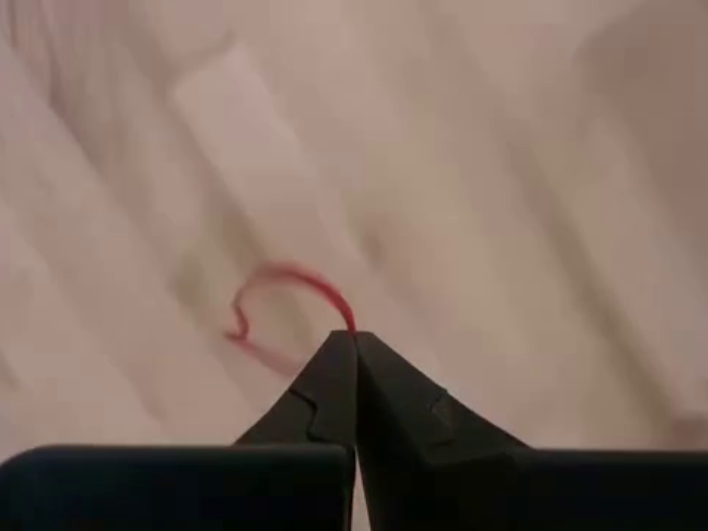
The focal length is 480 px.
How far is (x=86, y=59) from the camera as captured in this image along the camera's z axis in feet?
0.70

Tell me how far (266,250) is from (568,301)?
156 mm

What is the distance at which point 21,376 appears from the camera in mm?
227

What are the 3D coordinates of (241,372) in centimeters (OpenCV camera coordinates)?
(-5.8, 5.5, 23.9)

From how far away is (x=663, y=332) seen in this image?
0.855ft

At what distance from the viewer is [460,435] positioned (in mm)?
62

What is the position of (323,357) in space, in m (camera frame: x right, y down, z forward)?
(-0.006, 0.017, 0.089)

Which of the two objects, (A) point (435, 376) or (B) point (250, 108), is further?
(A) point (435, 376)

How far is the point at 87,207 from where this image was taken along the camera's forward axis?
22.1 centimetres

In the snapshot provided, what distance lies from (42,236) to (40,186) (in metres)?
0.02

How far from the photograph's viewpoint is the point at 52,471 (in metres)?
0.03

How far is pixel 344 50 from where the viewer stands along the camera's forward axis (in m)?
0.23

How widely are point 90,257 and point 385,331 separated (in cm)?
15.2

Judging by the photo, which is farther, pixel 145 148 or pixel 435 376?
pixel 435 376

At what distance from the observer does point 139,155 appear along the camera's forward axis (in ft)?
0.73

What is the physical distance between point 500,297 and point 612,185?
7.8 cm

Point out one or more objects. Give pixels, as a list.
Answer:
- thin red rubber band [282,300]
